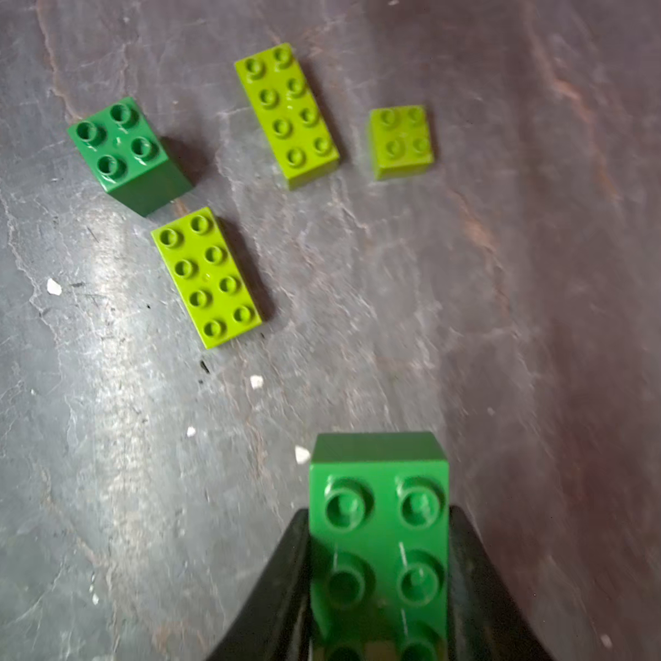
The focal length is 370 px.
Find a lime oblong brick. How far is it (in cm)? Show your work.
Position in the image: (191, 244)
Edge pixels: (178, 291), (236, 264)
Size in the image = √((236 - 178)² + (291 - 264)²) = 64 px
Real size ≈ 3.2 cm
Depth = focal length · real size / size in the image = 370 · 3.2 / 64 = 18.5 cm
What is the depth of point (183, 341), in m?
0.21
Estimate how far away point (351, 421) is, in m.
0.22
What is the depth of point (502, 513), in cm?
24.0
